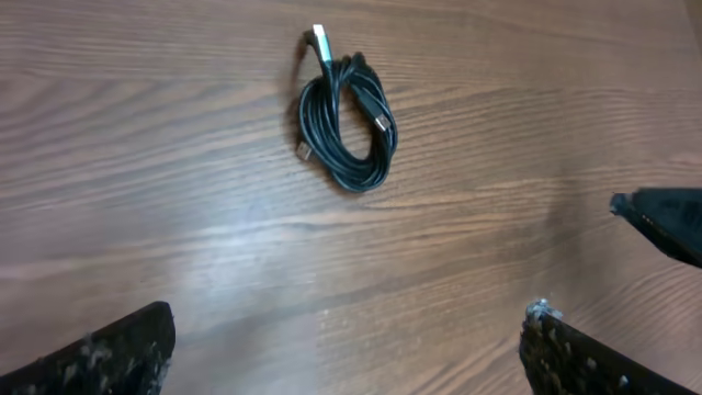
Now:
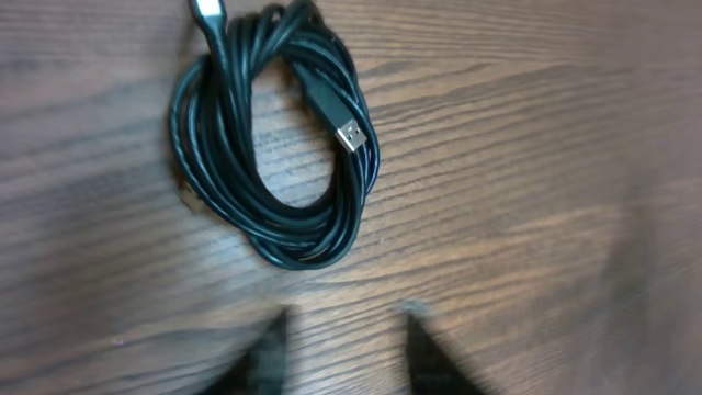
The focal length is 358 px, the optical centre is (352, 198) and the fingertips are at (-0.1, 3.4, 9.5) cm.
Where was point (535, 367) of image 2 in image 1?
[500, 276]
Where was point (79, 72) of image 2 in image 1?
[247, 89]
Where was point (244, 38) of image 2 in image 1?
[336, 71]
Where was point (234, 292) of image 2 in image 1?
[322, 205]
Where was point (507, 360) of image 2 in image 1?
[481, 268]
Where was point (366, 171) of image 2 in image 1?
[391, 142]
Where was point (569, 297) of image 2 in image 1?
[521, 235]
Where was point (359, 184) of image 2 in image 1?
[387, 149]
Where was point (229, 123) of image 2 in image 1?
[330, 111]
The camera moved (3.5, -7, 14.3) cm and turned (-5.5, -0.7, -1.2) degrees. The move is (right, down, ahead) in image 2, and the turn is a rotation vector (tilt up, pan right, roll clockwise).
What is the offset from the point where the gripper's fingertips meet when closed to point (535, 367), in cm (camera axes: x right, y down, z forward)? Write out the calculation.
Match in image 1: (500, 276)
Lens distortion: small
With the camera's turn undone = (500, 276) rotated by (5.5, 0.7, 1.2) degrees = (501, 244)
Shift in y = 244 − 367 = -123 px
Pixels from centre = 244 − 198 = 46 px
Depth = (focal length × move down − pixels from centre × move ahead) ÷ shift = (358 × (-7) − 46 × 14.3) ÷ (-123) = (-2506 − 657.8) ÷ (-123) = -3163.8 ÷ (-123) = 25.7 cm
Right of the camera ≈ 13.3 cm
Down from the camera ≈ 12.3 cm
From the fingertips = (right, down, depth) − fingertips = (13.3, 12.3, 25.7) − (-0.1, 3.4, 9.5) = (13.4, 8.9, 16.2) cm
Would the fingertips close on that exact spot? no
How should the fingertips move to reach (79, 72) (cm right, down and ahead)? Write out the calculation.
Match in image 1: (247, 89)
Lens distortion: small
With the camera's turn undone = (247, 89) rotated by (5.5, 0.7, 1.2) degrees = (251, 48)
Shift in x = 251 − 79 = 172 px
Pixels from centre = 251 − 352 = -101 px
Depth = (focal length × move right − pixels from centre × move ahead) ÷ shift = (358 × 3.5 − (-101) × 14.3) ÷ 172 = (1253 − (-1444.3)) ÷ 172 = 2697.3 ÷ 172 = 15.7 cm
Right of the camera ≈ -12.2 cm
Down from the camera ≈ -5.6 cm
From the fingertips = (right, down, depth) − fingertips = (-12.2, -5.6, 15.7) − (-0.1, 3.4, 9.5) = (-12.1, -9.0, 6.2) cm
Would the fingertips close on that exact spot? no
